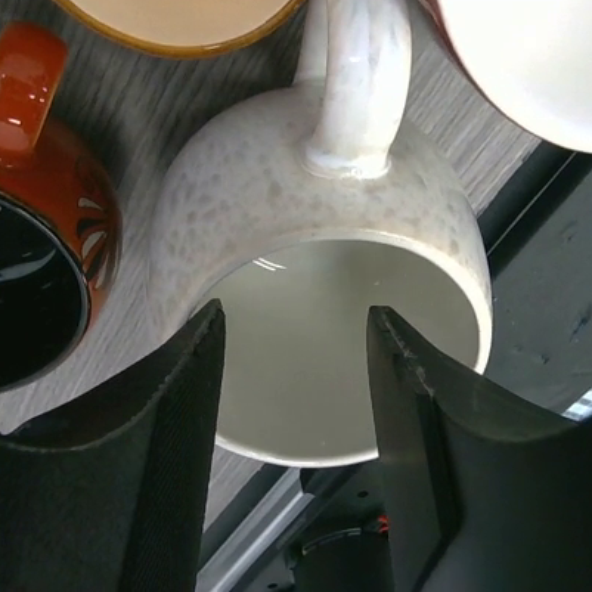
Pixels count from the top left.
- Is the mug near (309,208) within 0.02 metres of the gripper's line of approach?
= No.
